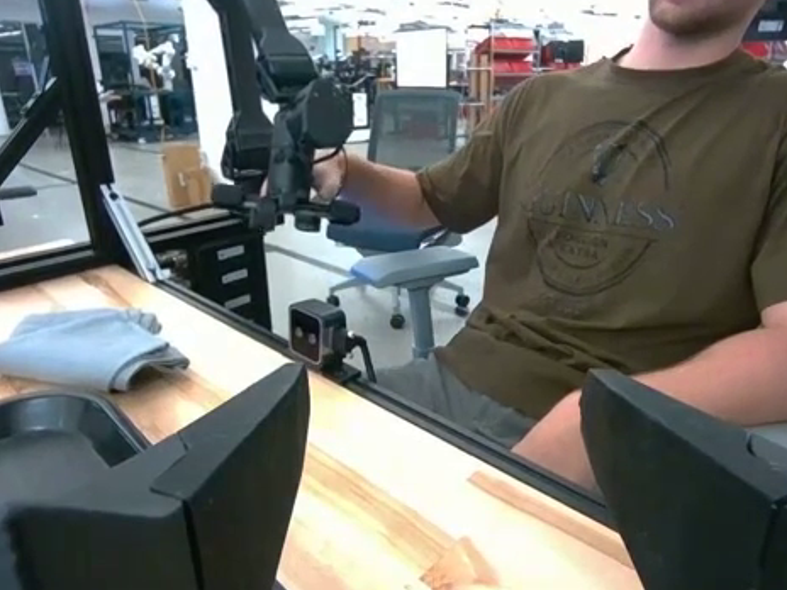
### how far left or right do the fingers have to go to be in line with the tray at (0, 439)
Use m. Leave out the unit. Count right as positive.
-0.287

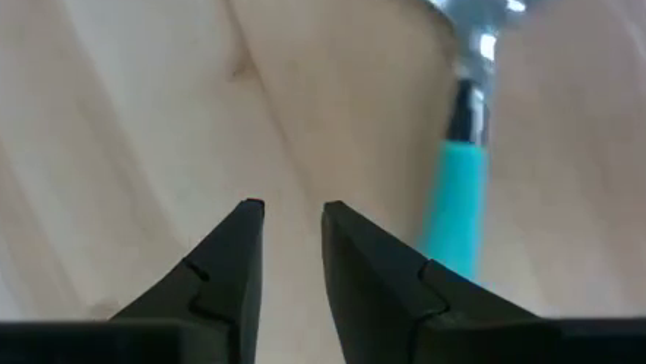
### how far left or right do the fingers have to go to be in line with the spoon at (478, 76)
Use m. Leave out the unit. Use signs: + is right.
+0.044

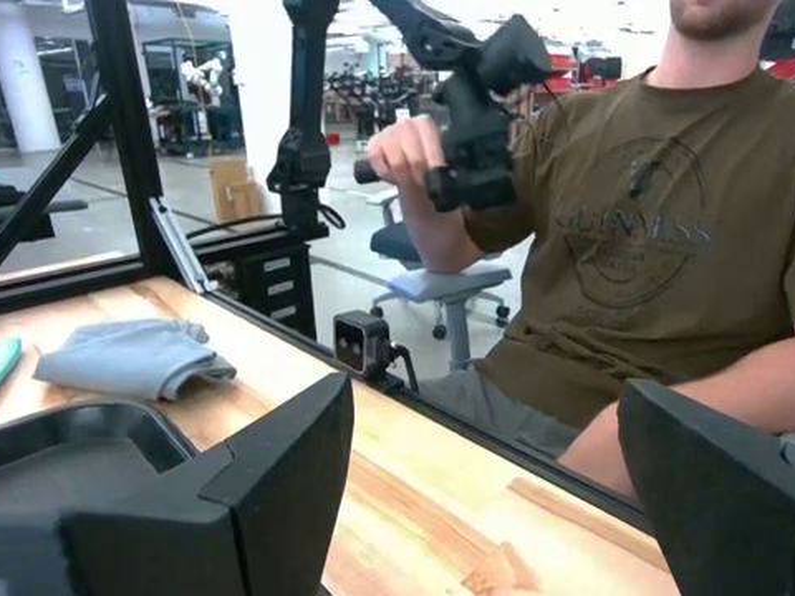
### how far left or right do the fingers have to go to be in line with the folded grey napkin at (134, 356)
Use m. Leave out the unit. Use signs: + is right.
-0.267

